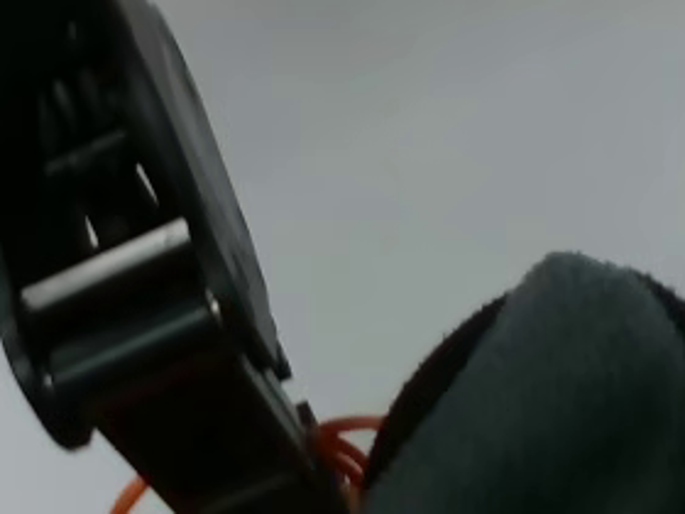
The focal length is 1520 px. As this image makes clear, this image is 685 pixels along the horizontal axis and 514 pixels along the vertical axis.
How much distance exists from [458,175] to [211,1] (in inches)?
4.38

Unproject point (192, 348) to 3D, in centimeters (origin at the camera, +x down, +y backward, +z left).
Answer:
(0.9, -14.8, 1.5)

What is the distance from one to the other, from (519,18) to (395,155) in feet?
0.211

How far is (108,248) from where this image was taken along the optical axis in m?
0.150

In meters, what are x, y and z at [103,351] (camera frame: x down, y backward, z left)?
(0.009, -0.147, 0.023)

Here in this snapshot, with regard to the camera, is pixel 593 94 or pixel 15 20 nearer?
pixel 15 20

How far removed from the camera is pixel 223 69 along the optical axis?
47.9 cm

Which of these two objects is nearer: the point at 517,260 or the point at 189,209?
the point at 189,209

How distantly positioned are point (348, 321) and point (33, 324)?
0.882 ft

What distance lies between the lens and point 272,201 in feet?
1.451

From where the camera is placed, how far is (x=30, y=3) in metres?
0.148

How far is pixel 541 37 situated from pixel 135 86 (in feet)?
1.089

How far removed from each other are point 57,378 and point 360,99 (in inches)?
12.87

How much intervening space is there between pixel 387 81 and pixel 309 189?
0.154 feet

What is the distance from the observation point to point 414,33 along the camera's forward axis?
48.0 centimetres

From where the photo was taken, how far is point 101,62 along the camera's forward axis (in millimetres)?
152

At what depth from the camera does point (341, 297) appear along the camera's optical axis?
418mm

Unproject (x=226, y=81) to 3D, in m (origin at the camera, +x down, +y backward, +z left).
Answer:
(-0.054, -0.476, 0.036)

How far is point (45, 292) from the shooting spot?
0.147 metres

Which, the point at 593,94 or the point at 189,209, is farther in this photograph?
the point at 593,94

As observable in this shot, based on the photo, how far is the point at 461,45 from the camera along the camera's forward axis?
474mm
